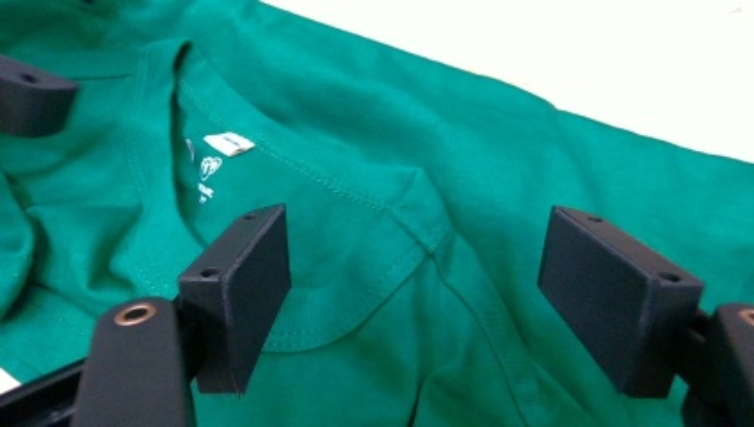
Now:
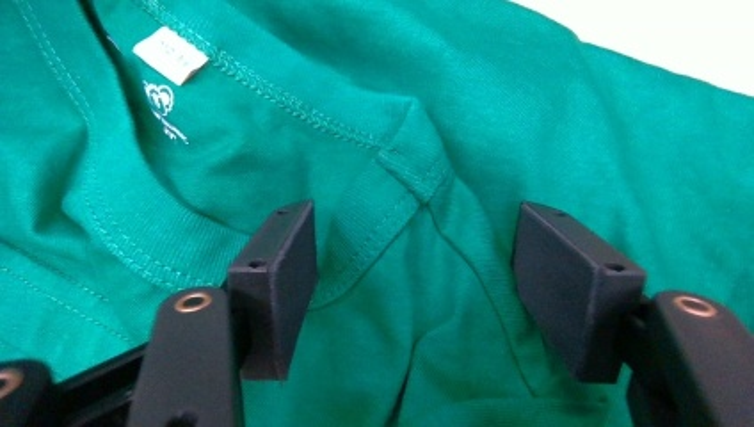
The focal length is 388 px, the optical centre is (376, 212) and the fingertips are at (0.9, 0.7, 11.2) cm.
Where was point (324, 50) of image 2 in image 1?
[339, 129]
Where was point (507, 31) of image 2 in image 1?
[491, 104]
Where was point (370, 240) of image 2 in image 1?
[381, 283]
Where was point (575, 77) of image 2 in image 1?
[552, 142]
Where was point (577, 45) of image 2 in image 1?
[553, 114]
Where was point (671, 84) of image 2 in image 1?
[638, 145]
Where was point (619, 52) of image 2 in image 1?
[591, 118]
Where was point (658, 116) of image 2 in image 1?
[628, 174]
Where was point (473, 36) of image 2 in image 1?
[462, 112]
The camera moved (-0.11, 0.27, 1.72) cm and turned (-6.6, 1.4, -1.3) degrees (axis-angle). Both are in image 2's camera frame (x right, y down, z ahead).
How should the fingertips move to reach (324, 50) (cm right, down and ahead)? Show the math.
In image 1: (339, 129)
Lens distortion: small
Without the rotation = (339, 129) rotated by (6.6, -1.4, 1.3) degrees = (331, 80)
Shift in y = 80 - 50 = 30 px
Pixels from centre = 80 - 212 = -132 px
Depth = (focal length * move down - pixels from centre * move ahead) / shift = (388 * 0.27 - (-132) * 1.72) / 30 = (104.76 - (-227.04)) / 30 = 331.8 / 30 = 11.1 cm
Right of the camera = (x - centre x) * depth / focal length = (324 - 376) * 11.1 / 388 = -1.5 cm
Down from the camera = (y - centre y) * depth / focal length = (50 - 212) * 11.1 / 388 = -4.6 cm
From the fingertips = (right, down, depth) - fingertips = (-1.5, -4.6, 11.1) - (0.9, 0.7, 11.2) = (-2.4, -5.3, -0.1) cm
Between the fingers? no
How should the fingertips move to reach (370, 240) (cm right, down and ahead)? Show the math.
In image 1: (381, 283)
Lens distortion: small
Without the rotation = (381, 283) rotated by (6.6, -1.4, 1.3) degrees = (370, 238)
Shift in y = 238 - 240 = -2 px, too small to triangulate
Estimated depth ≈ 8.7 cm
Right of the camera = (x - centre x) * depth / focal length = (370 - 376) * 8.7 / 388 = -0.1 cm
Down from the camera = (y - centre y) * depth / focal length = (240 - 212) * 8.7 / 388 = 0.6 cm
From the fingertips = (right, down, depth) - fingertips = (-0.1, 0.6, 8.7) - (0.9, 0.7, 11.2) = (-1.0, -0.1, -2.5) cm
Between the fingers? yes
